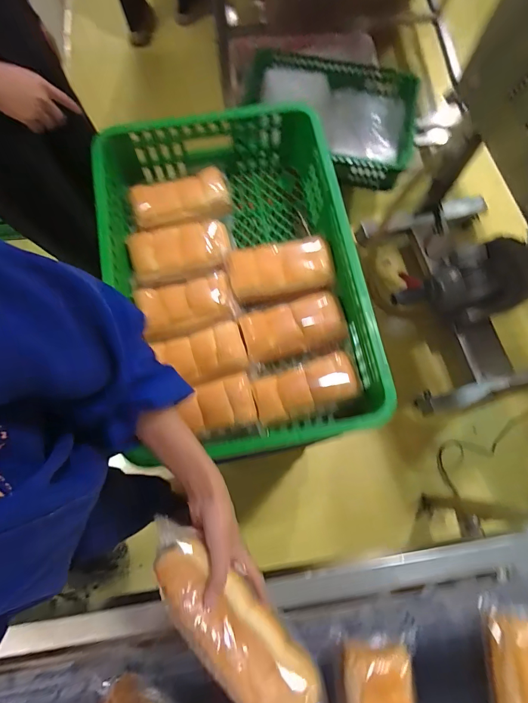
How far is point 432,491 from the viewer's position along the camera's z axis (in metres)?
1.240

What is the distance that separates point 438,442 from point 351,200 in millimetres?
1020

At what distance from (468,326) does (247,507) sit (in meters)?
0.971

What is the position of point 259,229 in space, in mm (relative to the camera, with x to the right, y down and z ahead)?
(-11, -260, 800)

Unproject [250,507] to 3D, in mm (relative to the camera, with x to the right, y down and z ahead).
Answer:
(-46, 529, 1229)

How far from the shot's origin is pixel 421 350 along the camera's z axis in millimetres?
1326

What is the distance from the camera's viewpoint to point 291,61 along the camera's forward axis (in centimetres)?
142.6

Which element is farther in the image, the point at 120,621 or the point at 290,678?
the point at 120,621

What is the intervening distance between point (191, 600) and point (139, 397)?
0.208 metres

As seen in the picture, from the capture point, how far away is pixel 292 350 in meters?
0.660

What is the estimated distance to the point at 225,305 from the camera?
0.692 meters

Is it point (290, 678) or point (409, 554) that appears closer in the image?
point (290, 678)

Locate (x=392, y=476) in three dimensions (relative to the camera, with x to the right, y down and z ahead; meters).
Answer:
(0.447, 0.441, 1.282)

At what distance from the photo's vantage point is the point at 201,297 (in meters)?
0.689

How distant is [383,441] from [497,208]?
100.3 cm

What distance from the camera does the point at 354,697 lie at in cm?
49.5

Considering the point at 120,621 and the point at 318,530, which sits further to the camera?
the point at 318,530

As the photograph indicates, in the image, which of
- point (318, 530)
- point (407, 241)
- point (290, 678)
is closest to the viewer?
point (290, 678)

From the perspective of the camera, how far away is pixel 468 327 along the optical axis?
1296 millimetres

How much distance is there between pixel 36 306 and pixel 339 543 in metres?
1.171

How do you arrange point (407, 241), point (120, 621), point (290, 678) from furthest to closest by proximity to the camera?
point (407, 241) > point (120, 621) > point (290, 678)

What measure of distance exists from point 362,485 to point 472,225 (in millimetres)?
1131

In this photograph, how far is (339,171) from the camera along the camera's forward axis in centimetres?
137.0
